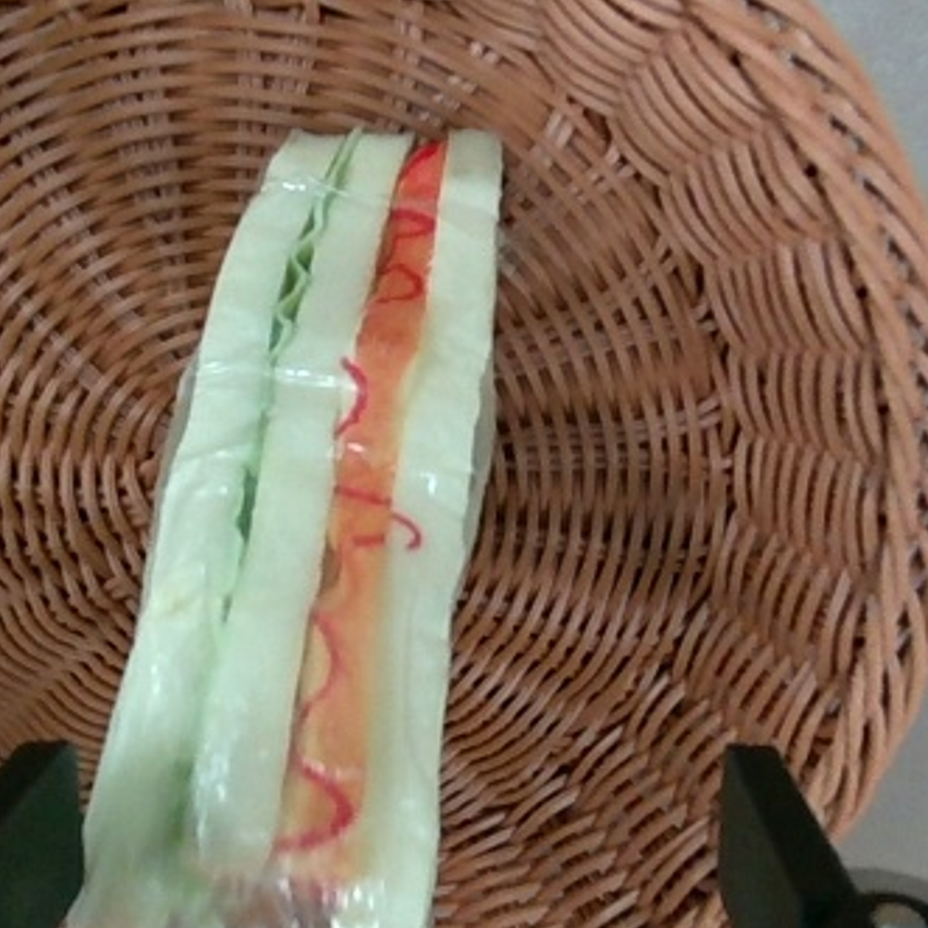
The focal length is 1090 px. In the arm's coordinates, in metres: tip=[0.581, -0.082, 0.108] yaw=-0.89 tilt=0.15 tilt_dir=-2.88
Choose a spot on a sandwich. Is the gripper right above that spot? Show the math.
Sandwich: at (318, 595)
Going straight down, the gripper lands at: (409, 760)
Offset right in the image ≈ -0.015 m
Offset up in the image ≈ 0.023 m
Image right, in the arm's axes = (cos(yaw), sin(yaw)) = (cos(-0.89), sin(-0.89)) = (0.629, -0.777)
Image up, in the arm's axes = (-sin(yaw), cos(yaw)) = (0.777, 0.629)
Move = offset right · image right + offset up · image up = -0.015 · (0.629, -0.777) + 0.023 · (0.777, 0.629) = (0.008, 0.026) m
Target = tip + move = (0.581, -0.082) + (0.008, 0.026) = (0.589, -0.056) m
Length of the move = √(0.008² + 0.026²) = 0.027 m
Lined up (within 0.02 m)? 0.027 ≥ 0.02, so no
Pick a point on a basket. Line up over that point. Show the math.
Basket: at (763, 284)
Going straight down, the gripper lands at: (409, 760)
Offset right in the image ≈ 0.063 m
Offset up in the image ≈ 0.058 m
Image right, in the arm's axes = (cos(yaw), sin(yaw)) = (cos(-0.89), sin(-0.89)) = (0.629, -0.777)
Image up, in the arm's axes = (-sin(yaw), cos(yaw)) = (0.777, 0.629)
Move = offset right · image right + offset up · image up = 0.063 · (0.629, -0.777) + 0.058 · (0.777, 0.629) = (0.085, -0.012) m
Target = tip + move = (0.581, -0.082) + (0.085, -0.012) = (0.666, -0.094) m
Length of the move = √(0.085² + (-0.012)²) = 0.086 m
Lined up to begin with (within 0.02 m)? 0.086 ≥ 0.02, so no
